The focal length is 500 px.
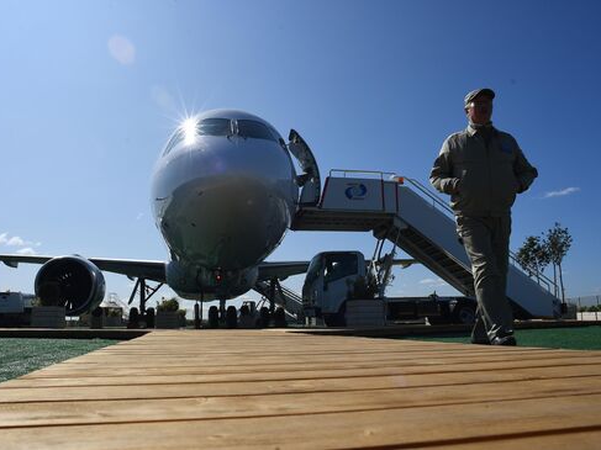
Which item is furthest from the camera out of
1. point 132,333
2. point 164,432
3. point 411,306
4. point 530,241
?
point 530,241

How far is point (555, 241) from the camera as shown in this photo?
143 ft

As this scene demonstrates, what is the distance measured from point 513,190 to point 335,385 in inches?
137

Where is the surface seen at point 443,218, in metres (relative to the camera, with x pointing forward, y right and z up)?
(15.52, 4.35, 0.19)

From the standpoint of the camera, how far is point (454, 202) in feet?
14.4

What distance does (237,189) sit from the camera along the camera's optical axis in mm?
7803

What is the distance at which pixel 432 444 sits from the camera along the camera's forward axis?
79 centimetres

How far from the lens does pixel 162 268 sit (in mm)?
15420

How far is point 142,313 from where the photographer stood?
1497cm

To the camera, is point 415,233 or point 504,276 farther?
point 415,233

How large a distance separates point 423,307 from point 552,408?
12352 mm

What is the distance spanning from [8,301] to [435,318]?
40.5ft

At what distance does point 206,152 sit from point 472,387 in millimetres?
7271

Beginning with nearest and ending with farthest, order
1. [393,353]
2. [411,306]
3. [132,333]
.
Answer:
[393,353] < [132,333] < [411,306]

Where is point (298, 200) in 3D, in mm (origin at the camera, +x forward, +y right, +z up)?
(10233, -59, 507)

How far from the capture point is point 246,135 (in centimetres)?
891

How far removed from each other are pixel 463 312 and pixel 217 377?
40.4 feet

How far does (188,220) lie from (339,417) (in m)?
7.60

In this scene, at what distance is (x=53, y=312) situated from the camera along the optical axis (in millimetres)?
10030

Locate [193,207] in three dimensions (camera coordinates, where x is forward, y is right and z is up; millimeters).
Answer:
(8067, -1758, 284)

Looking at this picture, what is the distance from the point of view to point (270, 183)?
832 cm

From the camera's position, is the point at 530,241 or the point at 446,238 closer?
the point at 446,238
